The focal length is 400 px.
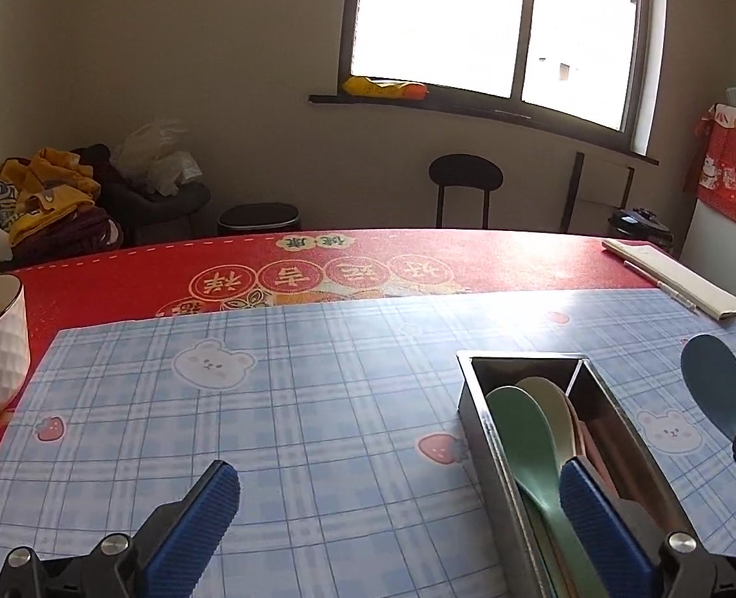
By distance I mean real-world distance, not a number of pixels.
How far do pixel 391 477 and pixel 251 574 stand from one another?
0.092m

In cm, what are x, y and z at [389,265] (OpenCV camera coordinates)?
(2.4, -3.8, 45.4)

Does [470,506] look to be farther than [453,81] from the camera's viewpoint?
No

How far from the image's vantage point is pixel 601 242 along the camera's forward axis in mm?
645

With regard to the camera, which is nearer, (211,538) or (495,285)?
(211,538)

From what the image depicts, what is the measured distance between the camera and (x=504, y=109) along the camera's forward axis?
134.6 centimetres

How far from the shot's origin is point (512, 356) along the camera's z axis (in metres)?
0.239

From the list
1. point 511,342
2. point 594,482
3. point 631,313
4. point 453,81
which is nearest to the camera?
point 594,482

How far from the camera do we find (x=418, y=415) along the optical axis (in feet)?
0.805

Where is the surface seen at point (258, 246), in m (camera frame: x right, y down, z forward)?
(-0.139, -0.068, 0.490)

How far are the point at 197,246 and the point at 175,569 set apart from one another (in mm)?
475

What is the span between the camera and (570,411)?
21.2 cm

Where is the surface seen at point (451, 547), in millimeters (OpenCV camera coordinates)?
(39, 119, 162)

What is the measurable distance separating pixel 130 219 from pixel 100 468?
77.3 centimetres

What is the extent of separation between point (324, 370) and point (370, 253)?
23.4 centimetres

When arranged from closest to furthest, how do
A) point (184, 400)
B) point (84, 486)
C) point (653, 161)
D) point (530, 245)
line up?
point (84, 486), point (184, 400), point (530, 245), point (653, 161)

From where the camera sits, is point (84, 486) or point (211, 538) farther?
point (84, 486)

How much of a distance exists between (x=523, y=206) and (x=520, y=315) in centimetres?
120.5

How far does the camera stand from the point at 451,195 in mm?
1300

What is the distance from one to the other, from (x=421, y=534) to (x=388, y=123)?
3.955 ft

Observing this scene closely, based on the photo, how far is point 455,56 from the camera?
4.082 ft

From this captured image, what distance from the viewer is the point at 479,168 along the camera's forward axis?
1.212m

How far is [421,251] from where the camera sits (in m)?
0.501
